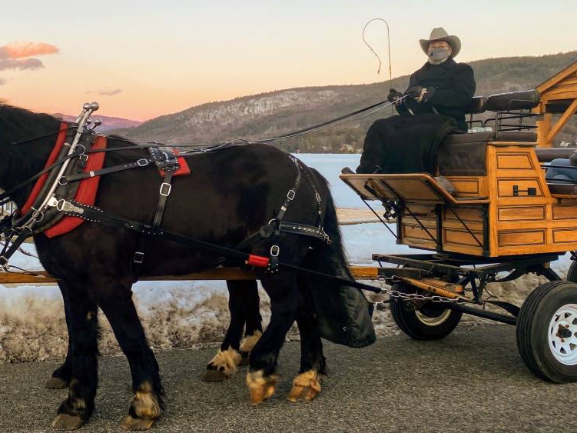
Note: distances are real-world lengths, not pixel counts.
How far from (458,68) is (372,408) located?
2.74 metres

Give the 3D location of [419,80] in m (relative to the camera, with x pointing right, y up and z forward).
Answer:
(1.07, 1.12, 5.64)

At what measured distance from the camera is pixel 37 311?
553 cm

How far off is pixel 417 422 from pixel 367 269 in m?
1.79

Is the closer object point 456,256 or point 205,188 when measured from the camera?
point 205,188

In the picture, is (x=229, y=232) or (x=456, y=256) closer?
(x=229, y=232)

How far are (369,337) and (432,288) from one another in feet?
2.36

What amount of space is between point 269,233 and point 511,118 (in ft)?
6.87

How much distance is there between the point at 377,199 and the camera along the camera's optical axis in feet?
18.7

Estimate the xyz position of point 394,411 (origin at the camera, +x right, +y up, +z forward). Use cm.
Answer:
(65, -121, 427)

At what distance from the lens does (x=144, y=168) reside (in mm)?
4170

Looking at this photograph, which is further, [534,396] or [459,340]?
[459,340]

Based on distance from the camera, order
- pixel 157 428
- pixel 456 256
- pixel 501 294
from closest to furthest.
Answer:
pixel 157 428 < pixel 456 256 < pixel 501 294

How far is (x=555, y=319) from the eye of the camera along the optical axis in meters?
5.08

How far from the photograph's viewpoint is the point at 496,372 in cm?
521

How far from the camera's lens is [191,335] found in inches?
231

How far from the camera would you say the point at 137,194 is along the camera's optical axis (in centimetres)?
408

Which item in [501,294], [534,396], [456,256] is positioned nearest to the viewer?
[534,396]

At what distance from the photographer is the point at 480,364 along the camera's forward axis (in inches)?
214

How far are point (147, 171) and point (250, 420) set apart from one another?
5.44ft

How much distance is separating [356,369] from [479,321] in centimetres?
230

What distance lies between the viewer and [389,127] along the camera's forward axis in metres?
5.33

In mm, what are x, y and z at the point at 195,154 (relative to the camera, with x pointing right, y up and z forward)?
(-618, 413, 4432)
